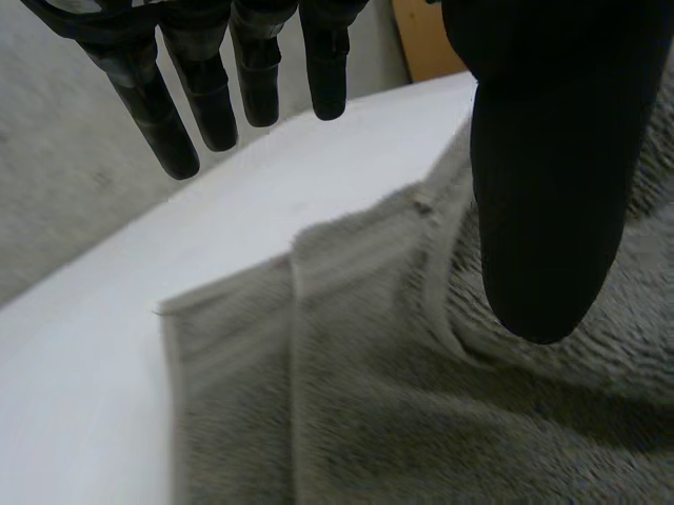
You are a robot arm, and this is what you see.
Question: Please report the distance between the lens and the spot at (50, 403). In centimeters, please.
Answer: Approx. 27.5 cm

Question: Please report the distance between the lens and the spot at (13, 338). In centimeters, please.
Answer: Approx. 39.9 cm

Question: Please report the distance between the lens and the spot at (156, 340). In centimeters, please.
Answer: Approx. 29.3 cm

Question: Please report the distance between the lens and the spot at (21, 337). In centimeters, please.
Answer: Approx. 39.4 cm

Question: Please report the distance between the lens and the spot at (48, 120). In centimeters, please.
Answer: Approx. 53.0 cm

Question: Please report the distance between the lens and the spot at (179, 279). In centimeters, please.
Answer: Approx. 36.7 cm

